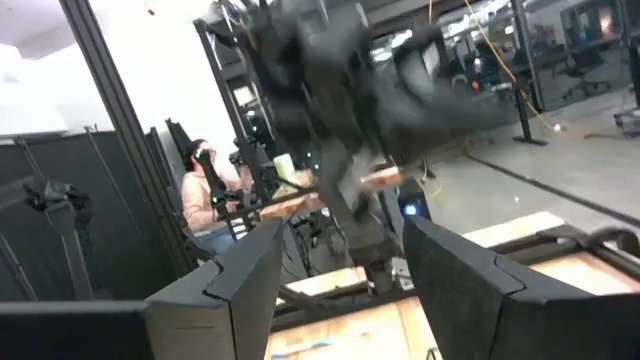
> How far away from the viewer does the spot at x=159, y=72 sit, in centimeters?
I'd say 367.2cm.
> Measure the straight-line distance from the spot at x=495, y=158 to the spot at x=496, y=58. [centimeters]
roughly 142.3cm
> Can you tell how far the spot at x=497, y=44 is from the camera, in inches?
It's 164.7in away.
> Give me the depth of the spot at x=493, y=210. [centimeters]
Maybe 254.0cm.
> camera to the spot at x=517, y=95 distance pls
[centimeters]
420.4cm, roughly.
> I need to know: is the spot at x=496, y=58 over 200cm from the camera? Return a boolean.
True
